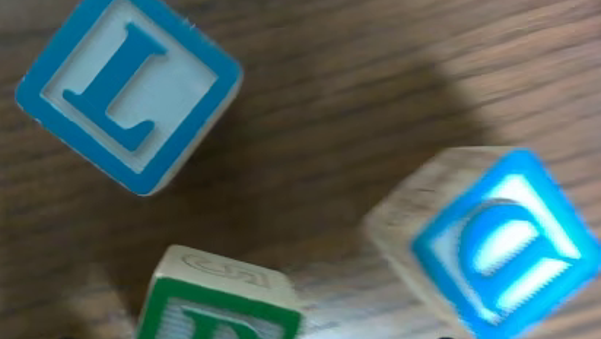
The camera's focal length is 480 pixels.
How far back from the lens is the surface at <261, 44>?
0.117 m
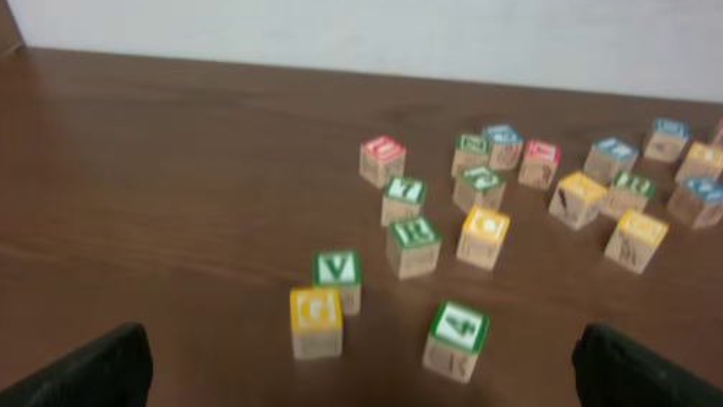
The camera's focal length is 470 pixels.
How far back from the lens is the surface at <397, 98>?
0.550 m
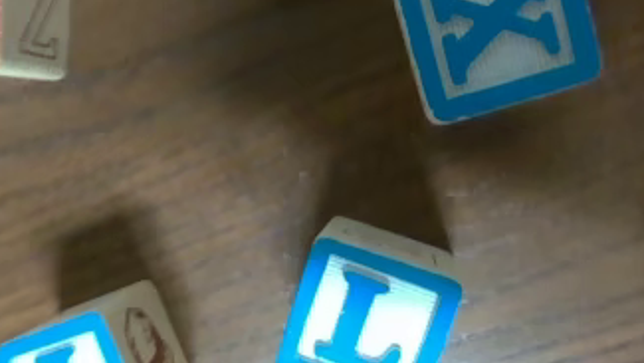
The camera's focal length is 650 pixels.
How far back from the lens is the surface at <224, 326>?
0.160 m
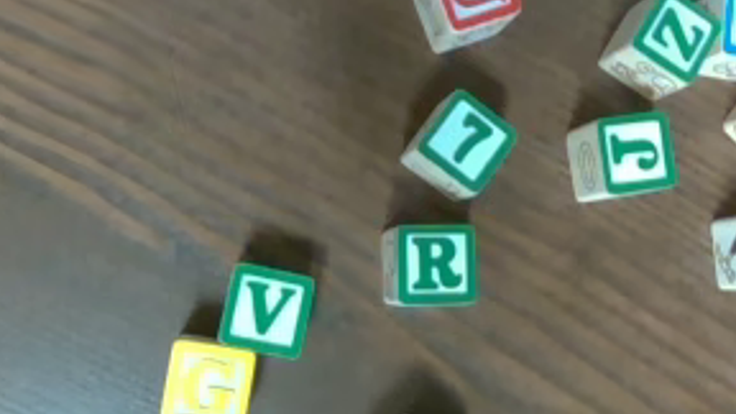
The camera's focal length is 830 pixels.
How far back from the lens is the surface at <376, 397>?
0.334 m
